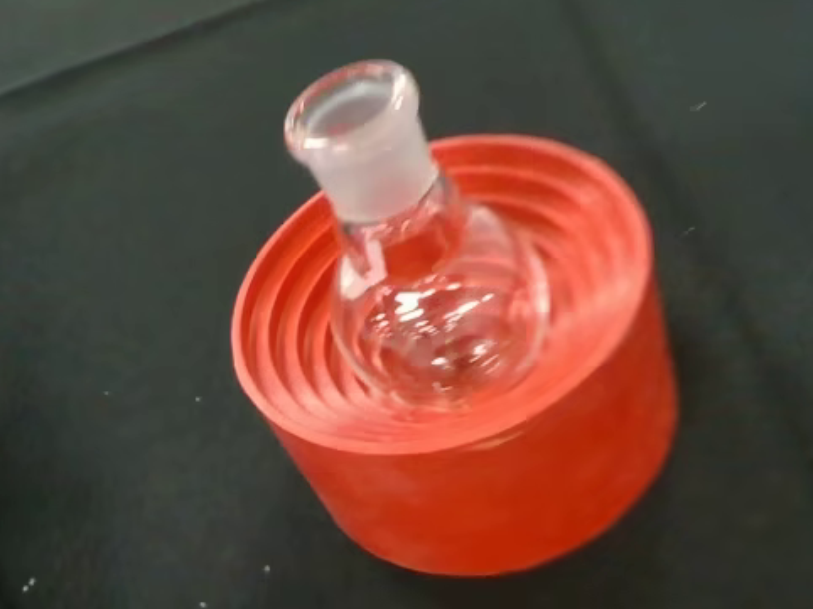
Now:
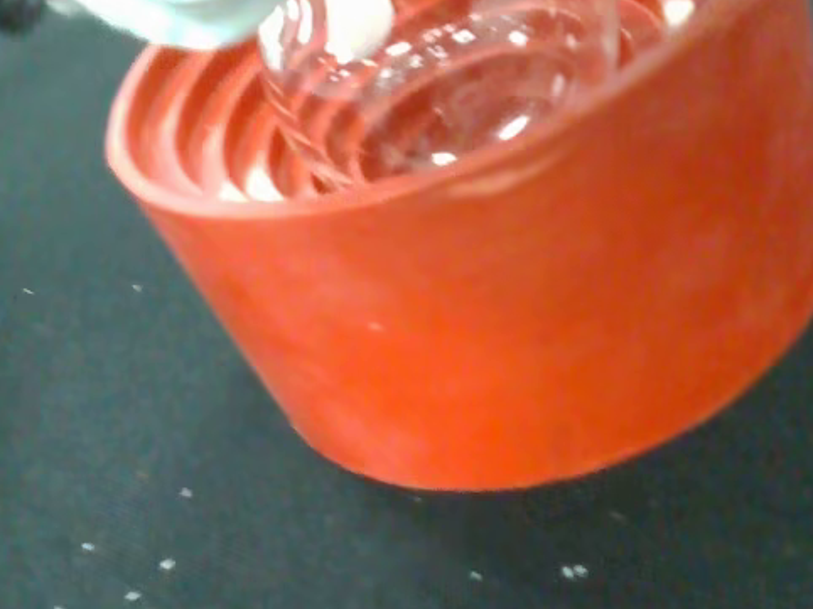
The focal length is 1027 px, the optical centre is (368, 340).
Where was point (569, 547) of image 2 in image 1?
out of view
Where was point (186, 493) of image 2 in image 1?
[267, 569]
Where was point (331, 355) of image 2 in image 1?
[383, 510]
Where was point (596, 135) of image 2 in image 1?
[543, 418]
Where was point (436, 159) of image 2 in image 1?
[437, 386]
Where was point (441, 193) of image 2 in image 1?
[462, 449]
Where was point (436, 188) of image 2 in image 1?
[460, 447]
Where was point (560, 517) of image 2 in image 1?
[513, 596]
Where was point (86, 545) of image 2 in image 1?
[202, 604]
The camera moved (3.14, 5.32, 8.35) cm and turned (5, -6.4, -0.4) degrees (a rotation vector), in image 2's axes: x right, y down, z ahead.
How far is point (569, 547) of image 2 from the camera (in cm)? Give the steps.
Match in image 1: out of view, so can't triangulate
Depth ≈ 12.8 cm
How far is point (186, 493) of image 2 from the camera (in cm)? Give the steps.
Match in image 1: (267, 569)
Lens distortion: small
Without the rotation = (267, 569) rotated by (-5, 6.4, 0.4) degrees = (379, 664)
Disparity in x = 379 − 186 = 193 px
Pixels from centre = 379 − 368 = 11 px
Depth = (focal length × move right − pixels from centre × move ahead) ÷ disparity = (1027 × 3.14 − 11 × 8.35) ÷ 193 = (3224.78 − 91.85) ÷ 193 = 3132.93 ÷ 193 = 16.2 cm
